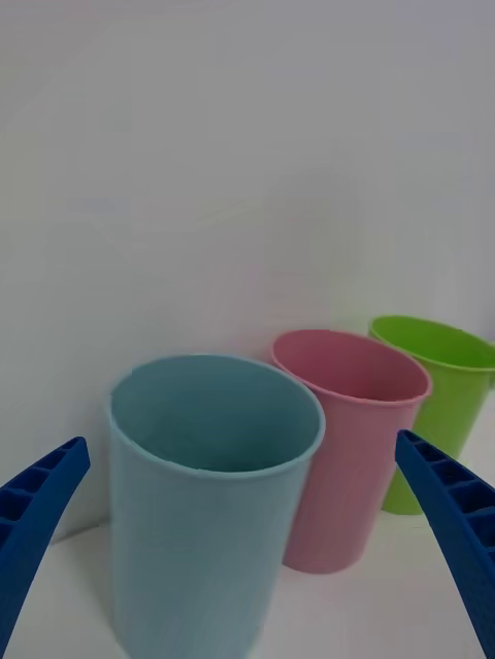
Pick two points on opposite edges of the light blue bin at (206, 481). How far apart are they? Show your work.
Real span ≈ 13.1 cm
Edges: (112, 507), (295, 507)
Span in the image = 295 − 112 = 183 px
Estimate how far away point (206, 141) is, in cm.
35.3
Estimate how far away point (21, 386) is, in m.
0.34
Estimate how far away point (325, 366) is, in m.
0.50
